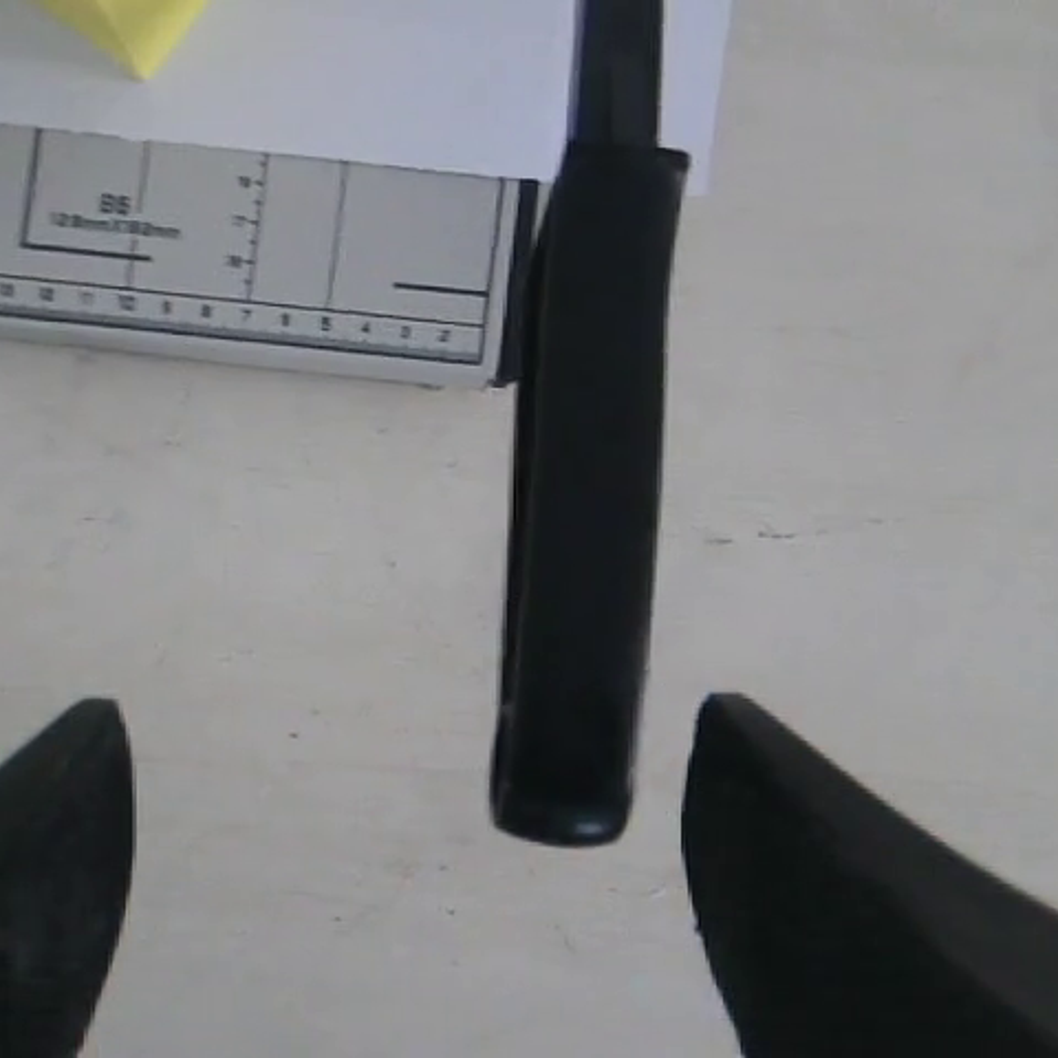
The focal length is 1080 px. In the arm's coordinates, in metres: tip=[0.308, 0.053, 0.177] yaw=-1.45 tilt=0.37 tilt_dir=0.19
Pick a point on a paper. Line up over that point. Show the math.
Paper: at (137, 31)
Spot straight below the gripper: (420, 606)
Offset right in the image: about -0.068 m
Offset up in the image: about 0.138 m
Image right, in the arm's axes = (cos(yaw), sin(yaw)) = (cos(-1.45), sin(-1.45)) = (0.121, -0.993)
Image up, in the arm's axes = (-sin(yaw), cos(yaw)) = (0.993, 0.121)
Move = offset right * image right + offset up * image up = -0.068 * (0.121, -0.993) + 0.138 * (0.993, 0.121) = (0.129, 0.084) m
Goal = tip + move = (0.308, 0.053) + (0.129, 0.084) = (0.437, 0.137) m
Length of the move = sqrt(0.129^2 + 0.084^2) = 0.154 m
Lined up before the move (within 0.02 m)? 0.154 >= 0.02, so no
